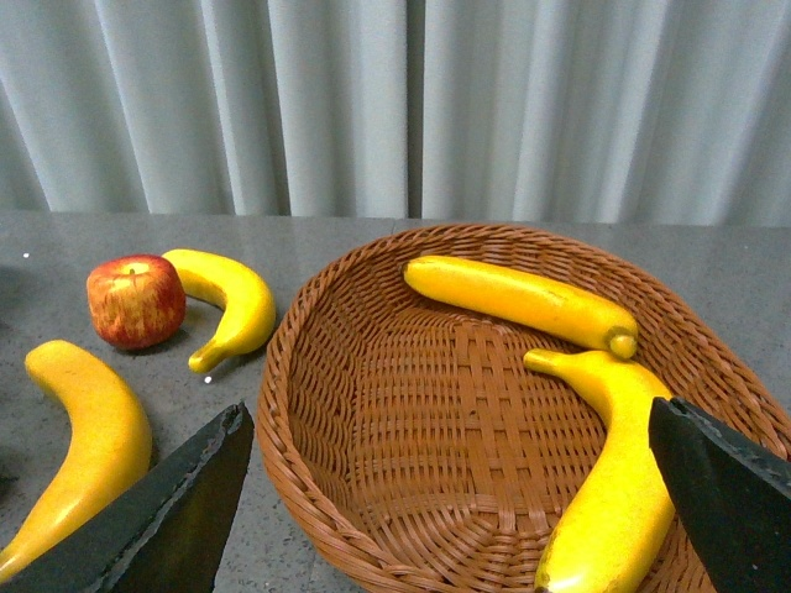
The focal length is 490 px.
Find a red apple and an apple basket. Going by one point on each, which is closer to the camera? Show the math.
Red apple: at (136, 290), depth ≈ 35.7 cm
Apple basket: at (424, 457), depth ≈ 27.7 cm
Compare the depths: 27.7 < 35.7
Closer to the camera: apple basket
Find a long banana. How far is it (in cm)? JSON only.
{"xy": [608, 536], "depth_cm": 18.8}
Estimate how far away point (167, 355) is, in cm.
37.4
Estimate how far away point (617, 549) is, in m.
0.185
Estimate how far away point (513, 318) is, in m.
0.369
